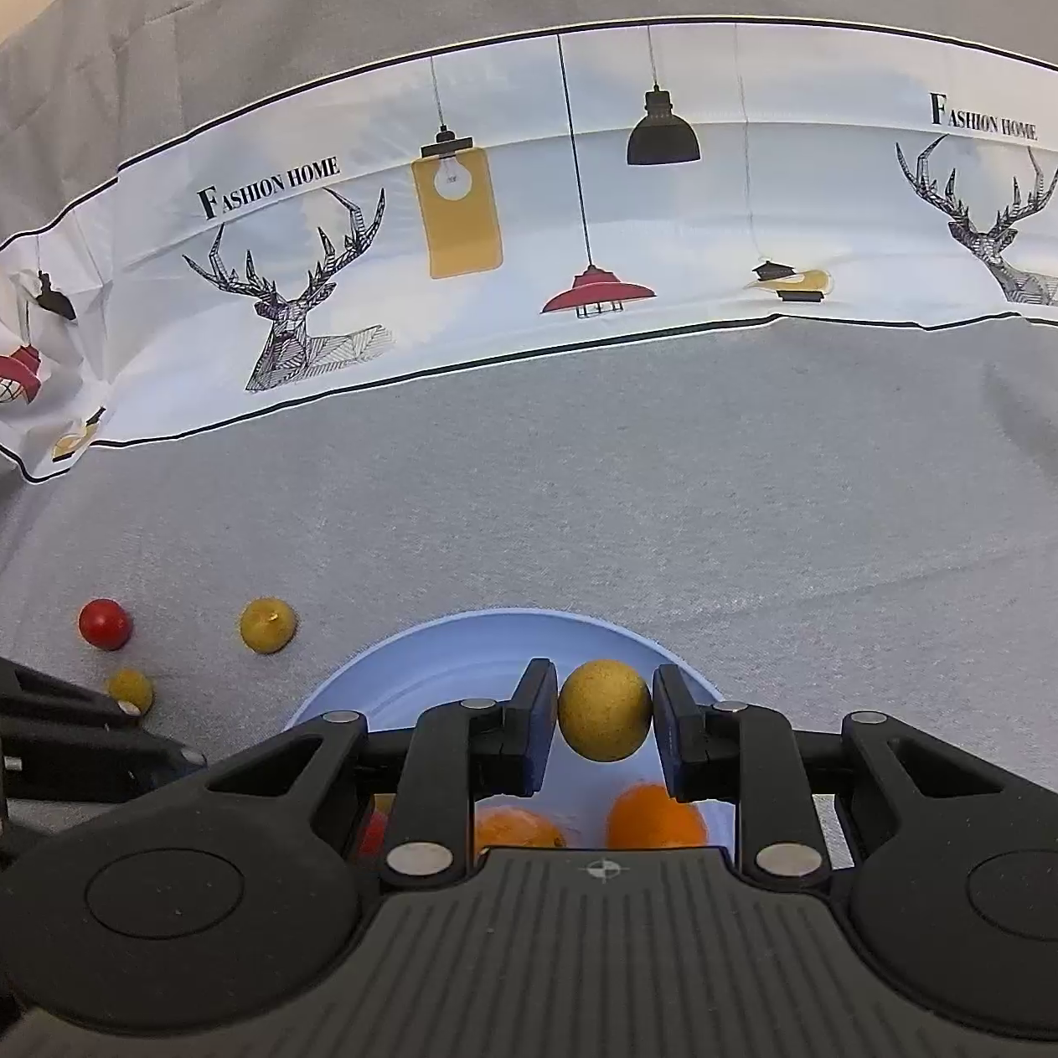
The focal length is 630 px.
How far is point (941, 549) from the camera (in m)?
0.283
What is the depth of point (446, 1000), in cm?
3.8
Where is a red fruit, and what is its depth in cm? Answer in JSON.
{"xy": [101, 621], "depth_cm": 26.9}
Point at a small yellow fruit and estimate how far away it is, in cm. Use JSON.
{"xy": [604, 711], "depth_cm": 13.0}
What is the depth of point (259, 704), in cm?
26.4
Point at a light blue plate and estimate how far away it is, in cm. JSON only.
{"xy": [469, 655], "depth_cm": 25.5}
